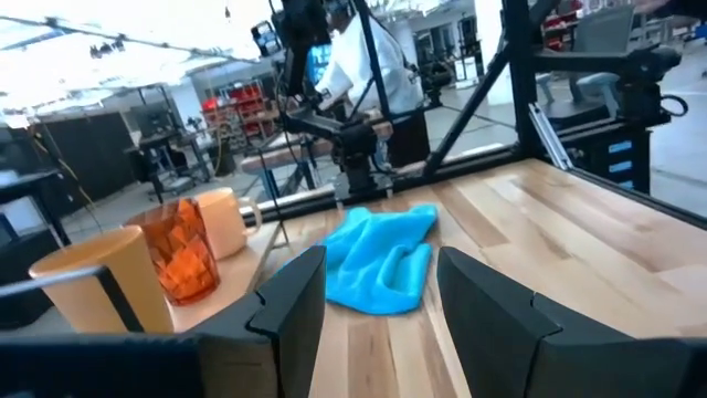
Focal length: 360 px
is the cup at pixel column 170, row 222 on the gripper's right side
nope
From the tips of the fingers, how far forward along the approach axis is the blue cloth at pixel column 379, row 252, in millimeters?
351 millimeters
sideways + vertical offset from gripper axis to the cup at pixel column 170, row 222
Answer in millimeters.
225 millimeters to the left, 107 millimeters down
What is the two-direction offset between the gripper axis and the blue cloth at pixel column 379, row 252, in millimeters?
21 millimeters to the right, 181 millimeters down
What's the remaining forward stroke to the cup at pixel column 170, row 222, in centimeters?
28.0 centimeters
